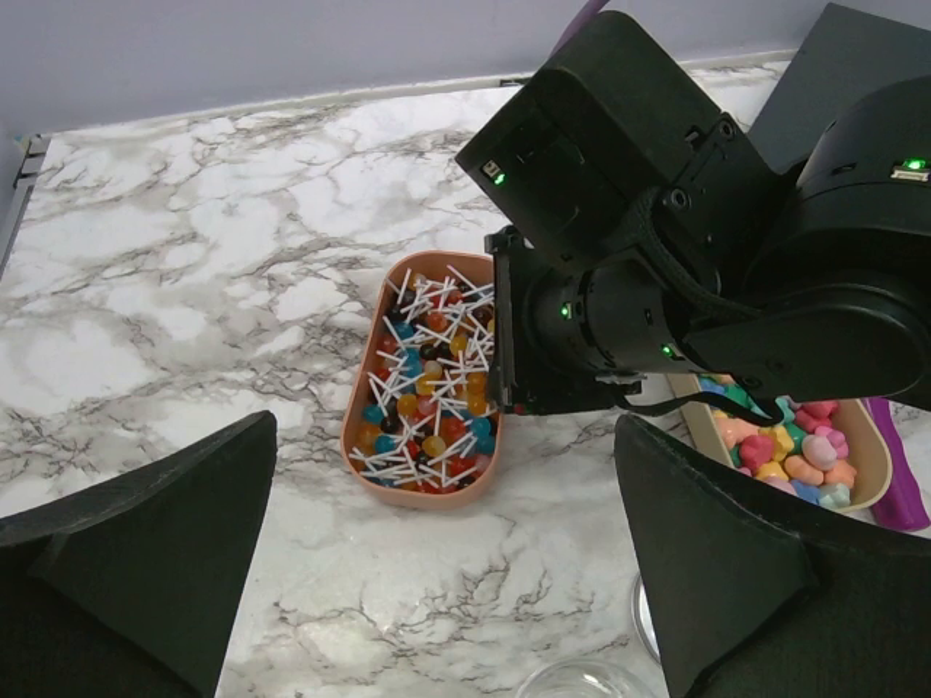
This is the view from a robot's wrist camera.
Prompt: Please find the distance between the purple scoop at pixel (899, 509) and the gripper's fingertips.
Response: about 35.7 cm

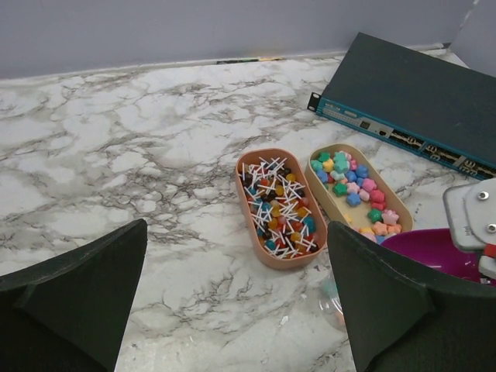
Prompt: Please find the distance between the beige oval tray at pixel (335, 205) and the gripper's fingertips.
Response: about 32.3 cm

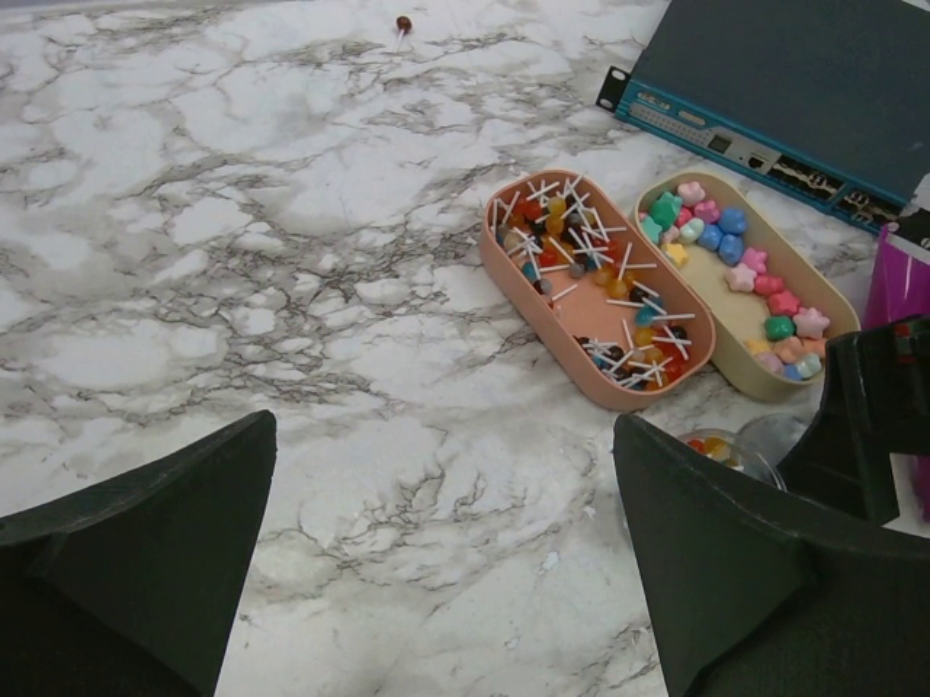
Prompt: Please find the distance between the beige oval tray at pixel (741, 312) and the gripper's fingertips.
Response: about 38.0 cm

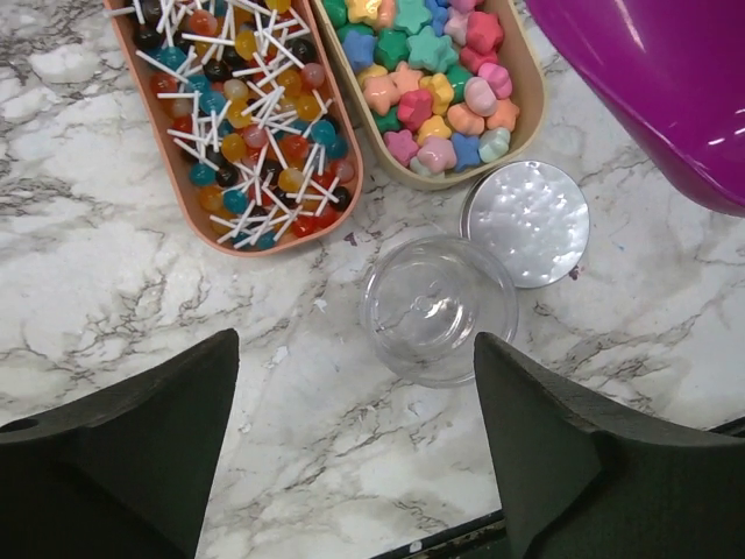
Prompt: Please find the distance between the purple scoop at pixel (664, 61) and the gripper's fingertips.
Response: about 12.9 cm

